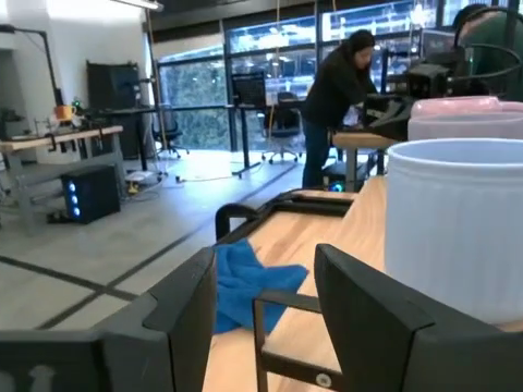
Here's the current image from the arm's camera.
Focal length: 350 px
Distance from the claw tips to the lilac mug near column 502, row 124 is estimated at 14 in.
